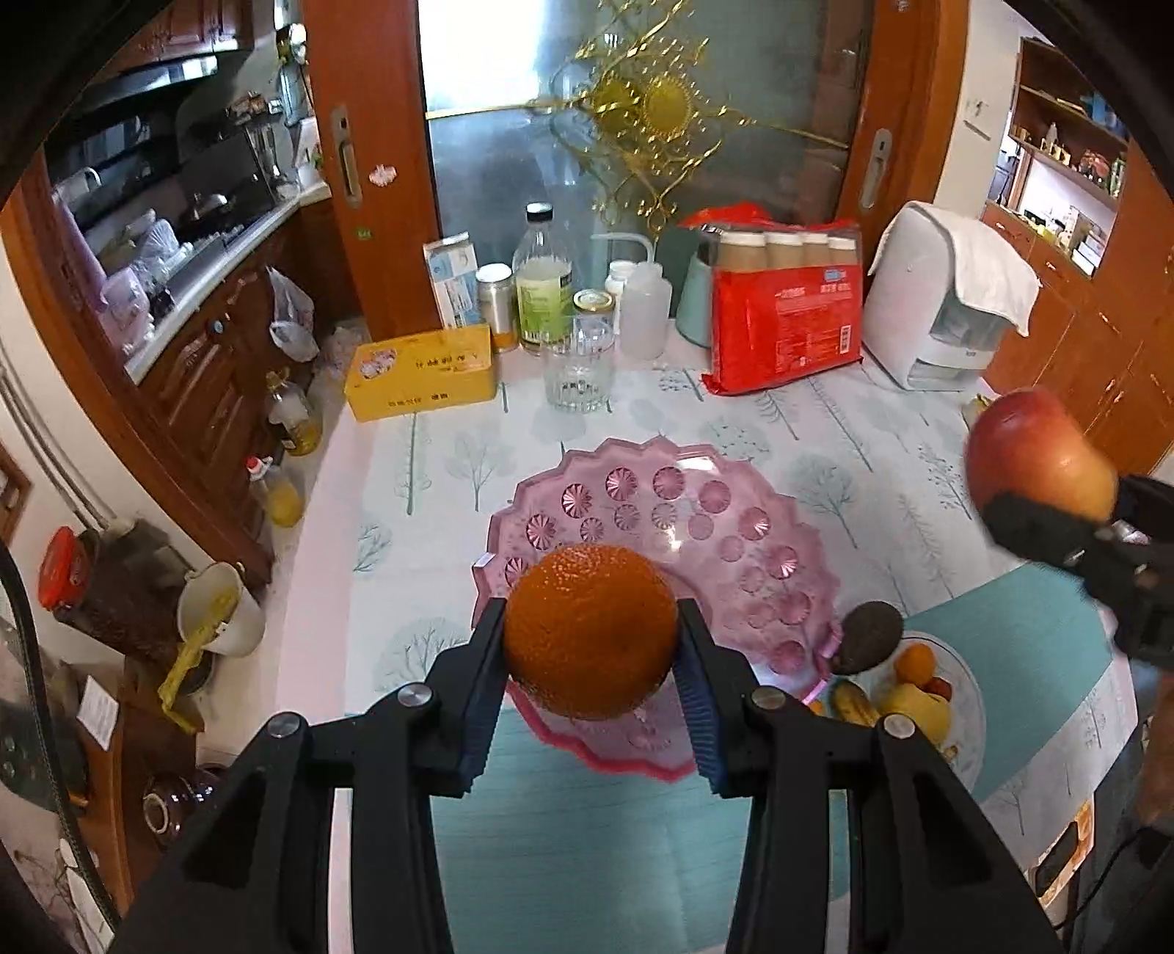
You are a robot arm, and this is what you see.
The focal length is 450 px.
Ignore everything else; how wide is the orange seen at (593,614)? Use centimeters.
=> Around 4.0 cm.
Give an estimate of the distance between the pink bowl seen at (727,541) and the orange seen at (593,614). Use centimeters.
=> Around 31.7 cm.
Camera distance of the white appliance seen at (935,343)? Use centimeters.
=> Around 48.0 cm.
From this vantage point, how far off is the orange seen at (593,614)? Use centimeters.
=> Around 9.6 cm.
